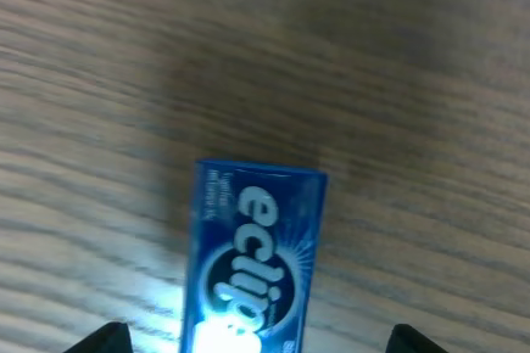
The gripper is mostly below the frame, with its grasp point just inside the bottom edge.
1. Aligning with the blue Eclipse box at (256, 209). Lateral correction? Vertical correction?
Needs 0.1 centimeters right and 2.2 centimeters up to point at the blue Eclipse box at (256, 209).
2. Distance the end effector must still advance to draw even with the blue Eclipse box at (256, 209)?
About 3.0 centimeters, forward only.
